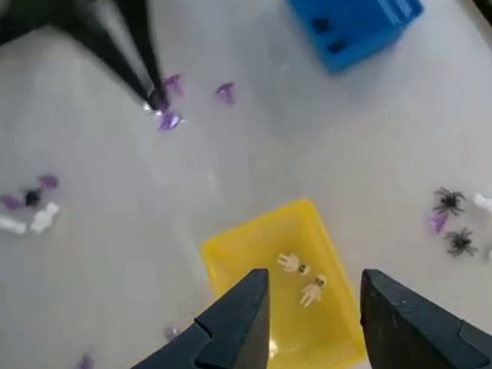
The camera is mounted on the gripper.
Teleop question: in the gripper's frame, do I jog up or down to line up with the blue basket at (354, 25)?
For pointing at the blue basket at (354, 25), the required vertical shift in the end effector's frame is up.
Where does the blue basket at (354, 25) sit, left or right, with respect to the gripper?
Hmm, right.
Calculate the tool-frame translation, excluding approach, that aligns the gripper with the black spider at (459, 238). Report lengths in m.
It's 0.167 meters to the right and 0.106 meters down.
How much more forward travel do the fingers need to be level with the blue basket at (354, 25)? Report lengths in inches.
Something like 16.9 inches.
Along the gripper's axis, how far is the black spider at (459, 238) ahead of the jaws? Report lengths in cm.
29.1 centimeters in the pointing direction.
